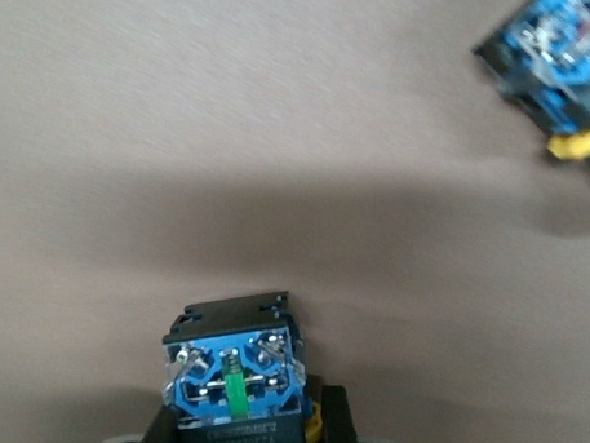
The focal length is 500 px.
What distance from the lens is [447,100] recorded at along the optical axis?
14.7 centimetres

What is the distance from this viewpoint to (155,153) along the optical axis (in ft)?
0.488

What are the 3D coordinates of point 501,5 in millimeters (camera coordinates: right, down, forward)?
(59, -61, 143)

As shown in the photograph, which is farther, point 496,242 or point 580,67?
point 496,242

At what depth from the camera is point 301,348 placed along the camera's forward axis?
13.7 cm

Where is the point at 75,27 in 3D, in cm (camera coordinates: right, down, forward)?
(-6.3, -5.5, 14.2)

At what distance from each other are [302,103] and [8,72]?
8.7 cm

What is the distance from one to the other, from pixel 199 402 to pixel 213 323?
0.020 m

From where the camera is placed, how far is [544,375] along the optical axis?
162 millimetres

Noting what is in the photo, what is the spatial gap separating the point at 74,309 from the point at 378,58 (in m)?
0.122

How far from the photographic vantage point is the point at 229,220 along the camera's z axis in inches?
6.02

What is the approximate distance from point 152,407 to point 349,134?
0.356 ft

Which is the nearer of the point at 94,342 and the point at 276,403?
the point at 276,403

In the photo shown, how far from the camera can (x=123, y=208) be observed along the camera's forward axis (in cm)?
15.2

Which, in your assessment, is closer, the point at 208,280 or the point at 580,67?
the point at 580,67

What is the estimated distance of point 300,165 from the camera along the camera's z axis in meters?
0.150

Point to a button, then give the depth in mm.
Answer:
(235,389), 125 mm

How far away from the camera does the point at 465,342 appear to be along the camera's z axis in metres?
0.160
